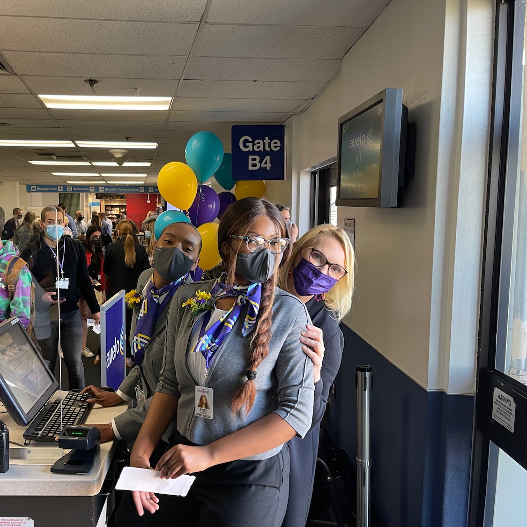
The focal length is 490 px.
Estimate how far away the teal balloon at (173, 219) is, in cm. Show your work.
Edges: (154, 235), (189, 218)
Actual span ≈ 27.8 cm
Span in pixels = √((189 − 154)² + (235 − 218)²) = 39 px
Distance from the camera = focal length × actual span / span in pixels = 490 × 27.8 / 39 = 349.3 cm
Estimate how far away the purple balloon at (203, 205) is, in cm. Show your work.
Edges: (200, 184), (200, 225)
Actual span ≈ 35.6 cm
Span in pixels = 225 − 184 = 41 px
Distance from the camera = focal length × actual span / span in pixels = 490 × 35.6 / 41 = 425.5 cm
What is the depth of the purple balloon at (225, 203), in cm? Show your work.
Edges: (235, 195), (216, 217)
Actual span ≈ 30.4 cm
Span in pixels = √((235 − 216)² + (217 − 195)²) = 29 px
Distance from the camera = focal length × actual span / span in pixels = 490 × 30.4 / 29 = 513.7 cm
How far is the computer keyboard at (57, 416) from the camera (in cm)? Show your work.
Edges: (23, 433), (88, 397)
Actual span ≈ 25.7 cm
Span in pixels = √((88 − 23)² + (433 − 397)²) = 74 px
Distance from the camera = focal length × actual span / span in pixels = 490 × 25.7 / 74 = 170.2 cm
